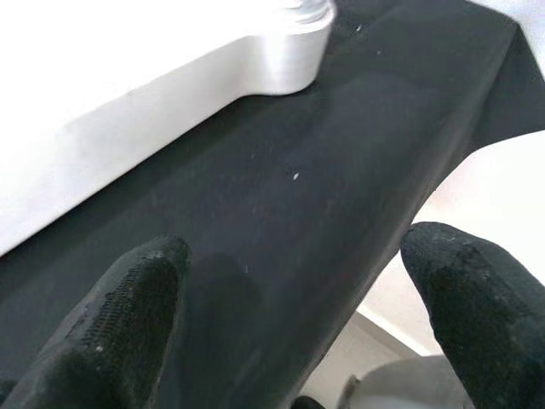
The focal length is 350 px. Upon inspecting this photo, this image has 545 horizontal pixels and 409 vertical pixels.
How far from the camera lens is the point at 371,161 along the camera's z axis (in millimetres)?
171

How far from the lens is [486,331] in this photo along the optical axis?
0.066 meters

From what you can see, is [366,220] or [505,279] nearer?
[505,279]

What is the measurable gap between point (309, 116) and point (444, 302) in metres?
0.134

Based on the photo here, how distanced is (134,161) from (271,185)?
0.063 m

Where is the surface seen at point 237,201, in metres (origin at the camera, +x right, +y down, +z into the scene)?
(-0.017, -0.001, 0.155)

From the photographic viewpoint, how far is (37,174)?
0.407ft

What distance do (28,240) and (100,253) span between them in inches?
1.28

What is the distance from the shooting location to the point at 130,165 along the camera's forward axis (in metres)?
0.156

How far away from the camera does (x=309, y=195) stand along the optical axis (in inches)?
6.12

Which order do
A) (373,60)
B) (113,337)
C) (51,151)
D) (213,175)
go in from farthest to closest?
(373,60) > (213,175) > (51,151) > (113,337)

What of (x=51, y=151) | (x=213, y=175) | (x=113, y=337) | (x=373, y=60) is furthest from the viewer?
(x=373, y=60)

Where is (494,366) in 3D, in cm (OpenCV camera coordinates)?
(4.0, 3.0, 6.4)

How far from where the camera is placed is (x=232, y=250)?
0.471 ft

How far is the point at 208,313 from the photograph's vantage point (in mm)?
122

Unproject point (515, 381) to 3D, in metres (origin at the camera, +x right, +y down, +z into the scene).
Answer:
(0.041, 0.030, 0.060)

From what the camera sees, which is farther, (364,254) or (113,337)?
(364,254)

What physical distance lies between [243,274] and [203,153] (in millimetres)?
67

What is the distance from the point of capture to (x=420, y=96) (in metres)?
0.205

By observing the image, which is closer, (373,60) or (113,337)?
(113,337)

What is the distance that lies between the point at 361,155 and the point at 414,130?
0.049 metres

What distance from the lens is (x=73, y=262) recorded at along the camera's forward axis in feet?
0.421

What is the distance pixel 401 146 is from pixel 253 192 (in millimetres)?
88
